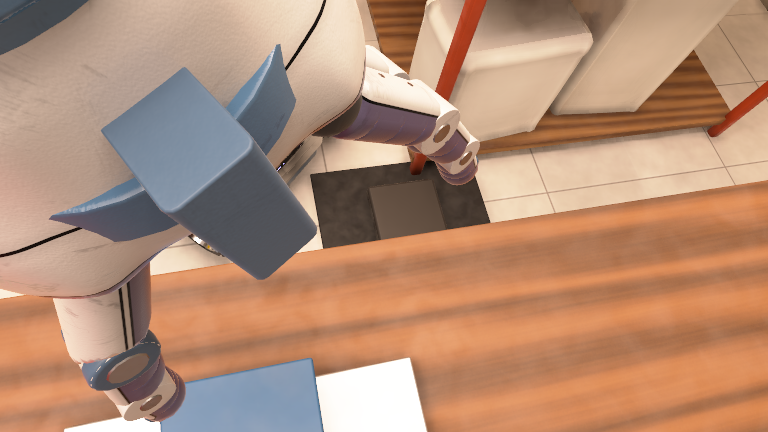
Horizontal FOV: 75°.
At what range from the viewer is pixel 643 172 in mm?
1470

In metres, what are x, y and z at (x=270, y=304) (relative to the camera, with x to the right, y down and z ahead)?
(-0.097, 0.075, 0.424)

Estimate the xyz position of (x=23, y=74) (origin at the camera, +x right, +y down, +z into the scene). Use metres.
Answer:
(-0.041, -0.016, 0.057)

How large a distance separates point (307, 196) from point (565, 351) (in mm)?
945

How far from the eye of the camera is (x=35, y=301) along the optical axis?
1.315 feet

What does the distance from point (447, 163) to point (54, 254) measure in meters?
0.133

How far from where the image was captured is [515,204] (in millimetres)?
1366

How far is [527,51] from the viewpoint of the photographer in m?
1.060

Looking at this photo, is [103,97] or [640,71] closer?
[103,97]

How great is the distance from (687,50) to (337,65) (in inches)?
56.45

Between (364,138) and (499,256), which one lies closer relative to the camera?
(364,138)

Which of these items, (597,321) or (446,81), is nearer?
(597,321)

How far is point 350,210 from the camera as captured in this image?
1286 mm

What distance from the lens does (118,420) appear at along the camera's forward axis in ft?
1.186

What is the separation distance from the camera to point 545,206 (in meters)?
1.376

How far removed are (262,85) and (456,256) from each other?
39.9cm

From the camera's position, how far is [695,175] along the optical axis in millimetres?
1490

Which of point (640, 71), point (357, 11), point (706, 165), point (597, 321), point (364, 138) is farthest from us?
point (706, 165)

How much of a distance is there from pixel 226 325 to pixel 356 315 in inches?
4.26

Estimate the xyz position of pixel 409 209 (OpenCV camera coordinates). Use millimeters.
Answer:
(65, -17, 1263)

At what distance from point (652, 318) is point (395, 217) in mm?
821

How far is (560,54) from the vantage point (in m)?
1.094

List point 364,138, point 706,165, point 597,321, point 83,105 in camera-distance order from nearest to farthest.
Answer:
1. point 83,105
2. point 364,138
3. point 597,321
4. point 706,165
